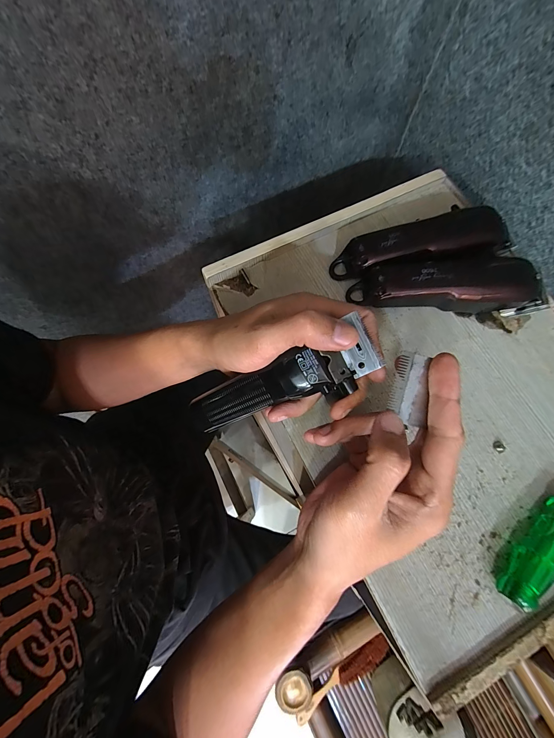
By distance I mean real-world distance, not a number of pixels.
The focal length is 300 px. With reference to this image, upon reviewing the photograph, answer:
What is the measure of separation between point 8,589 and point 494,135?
604 mm

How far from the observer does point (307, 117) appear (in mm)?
403

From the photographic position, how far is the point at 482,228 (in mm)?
282

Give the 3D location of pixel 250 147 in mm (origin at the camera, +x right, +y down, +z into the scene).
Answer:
(-34, -293, 400)

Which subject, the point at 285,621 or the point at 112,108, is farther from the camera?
the point at 112,108

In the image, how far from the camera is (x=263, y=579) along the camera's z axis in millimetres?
249

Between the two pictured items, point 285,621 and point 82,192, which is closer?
point 285,621

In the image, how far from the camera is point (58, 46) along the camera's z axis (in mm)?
245

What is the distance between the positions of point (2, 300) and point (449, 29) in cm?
63.9

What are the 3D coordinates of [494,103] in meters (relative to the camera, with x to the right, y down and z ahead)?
(0.230, -0.281, 0.320)

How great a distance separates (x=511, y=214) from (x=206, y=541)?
61.8 cm

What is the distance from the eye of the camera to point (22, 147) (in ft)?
0.951

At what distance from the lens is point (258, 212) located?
0.509m

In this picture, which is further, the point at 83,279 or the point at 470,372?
the point at 83,279

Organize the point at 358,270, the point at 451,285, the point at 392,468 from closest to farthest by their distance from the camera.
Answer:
the point at 392,468, the point at 451,285, the point at 358,270

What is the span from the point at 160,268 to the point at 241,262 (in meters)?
0.273

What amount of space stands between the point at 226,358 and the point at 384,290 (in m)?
0.160

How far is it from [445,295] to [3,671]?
414 millimetres

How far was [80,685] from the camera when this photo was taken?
0.744ft

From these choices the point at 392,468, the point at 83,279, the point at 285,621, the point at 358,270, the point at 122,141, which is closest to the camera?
the point at 392,468

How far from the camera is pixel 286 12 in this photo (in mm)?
294

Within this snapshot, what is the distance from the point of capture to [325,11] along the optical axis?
30.9cm

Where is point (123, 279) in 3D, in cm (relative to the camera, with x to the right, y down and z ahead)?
(-25.2, -14.6, 49.5)
